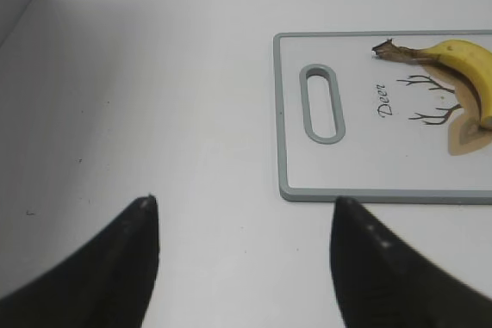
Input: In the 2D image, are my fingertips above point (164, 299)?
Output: yes
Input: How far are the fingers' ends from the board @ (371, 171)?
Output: 0.296 m
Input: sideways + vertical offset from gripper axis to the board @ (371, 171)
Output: right 0.121 m, down 0.112 m
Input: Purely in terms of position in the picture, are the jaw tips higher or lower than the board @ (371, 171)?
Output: lower
